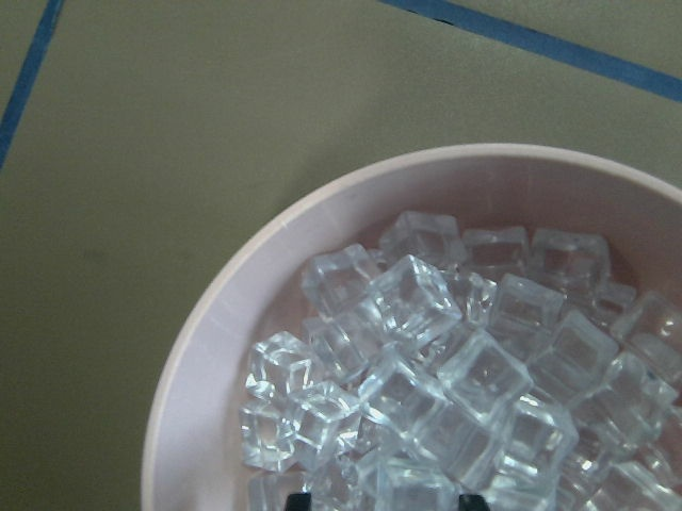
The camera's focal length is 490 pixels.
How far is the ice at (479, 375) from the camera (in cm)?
16.8
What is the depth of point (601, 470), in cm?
17.2
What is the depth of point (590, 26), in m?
0.230
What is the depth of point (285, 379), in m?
0.188
